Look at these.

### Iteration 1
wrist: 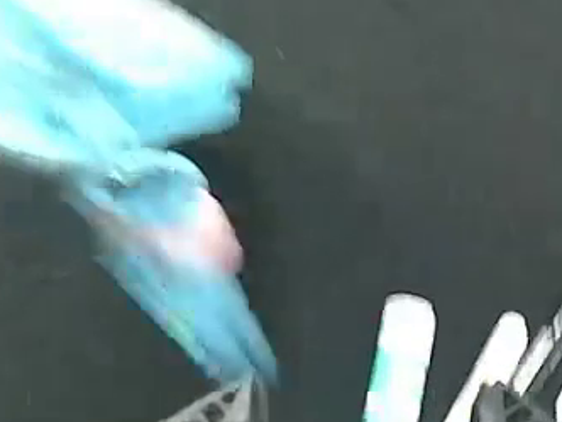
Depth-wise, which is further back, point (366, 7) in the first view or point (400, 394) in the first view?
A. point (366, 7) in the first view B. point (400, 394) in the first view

A.


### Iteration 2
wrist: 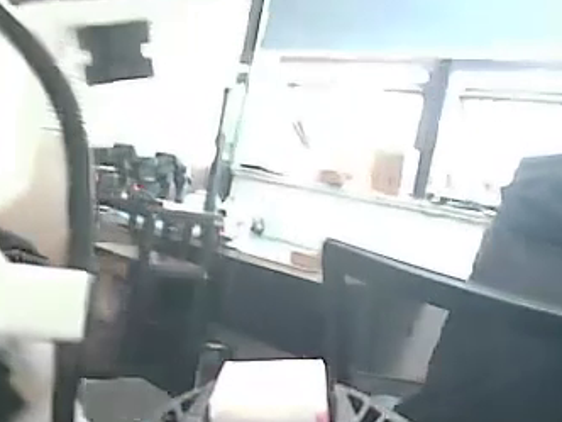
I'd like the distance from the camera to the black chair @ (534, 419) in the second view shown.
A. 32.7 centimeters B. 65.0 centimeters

B.

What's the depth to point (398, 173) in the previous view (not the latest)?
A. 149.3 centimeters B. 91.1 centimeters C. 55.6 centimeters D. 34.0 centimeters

D.

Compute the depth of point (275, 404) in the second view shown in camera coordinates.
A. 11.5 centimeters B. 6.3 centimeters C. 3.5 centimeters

A.

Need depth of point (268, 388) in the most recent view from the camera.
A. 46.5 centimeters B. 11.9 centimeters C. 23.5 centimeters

B.

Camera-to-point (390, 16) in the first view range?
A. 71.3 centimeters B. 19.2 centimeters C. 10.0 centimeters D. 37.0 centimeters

D.

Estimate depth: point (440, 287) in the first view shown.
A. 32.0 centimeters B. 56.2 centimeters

A.

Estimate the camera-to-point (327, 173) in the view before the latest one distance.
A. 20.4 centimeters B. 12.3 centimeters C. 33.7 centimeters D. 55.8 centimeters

C.

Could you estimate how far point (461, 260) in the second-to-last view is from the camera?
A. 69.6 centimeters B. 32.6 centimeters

B.

